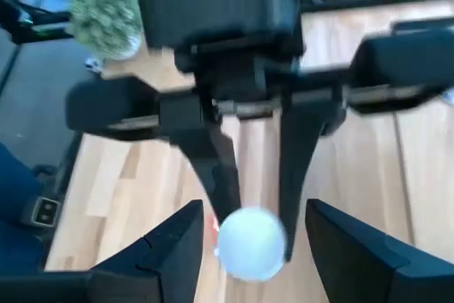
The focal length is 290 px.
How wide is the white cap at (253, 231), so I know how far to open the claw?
The white cap at (253, 231): about 2.6 cm.

